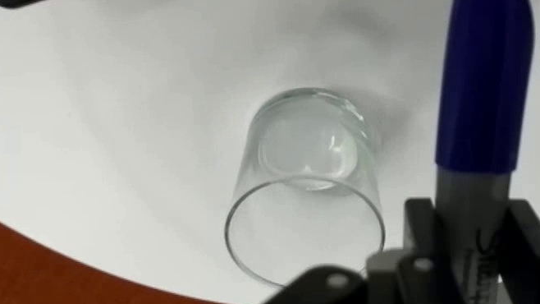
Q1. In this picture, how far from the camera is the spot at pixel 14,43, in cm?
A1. 35.3

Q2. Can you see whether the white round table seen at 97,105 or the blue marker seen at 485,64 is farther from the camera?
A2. white round table

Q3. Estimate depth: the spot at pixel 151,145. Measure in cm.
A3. 38.5

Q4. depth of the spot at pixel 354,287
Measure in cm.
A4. 11.6

